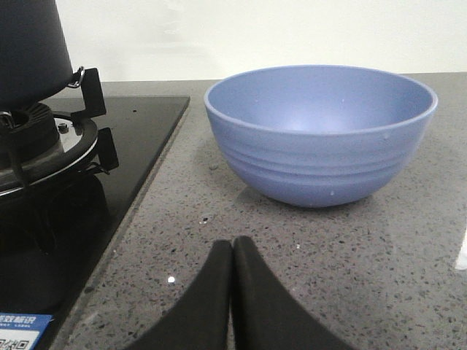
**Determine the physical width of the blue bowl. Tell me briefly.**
It's about 0.120 metres across.

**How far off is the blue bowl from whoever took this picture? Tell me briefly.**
0.179 metres, roughly.

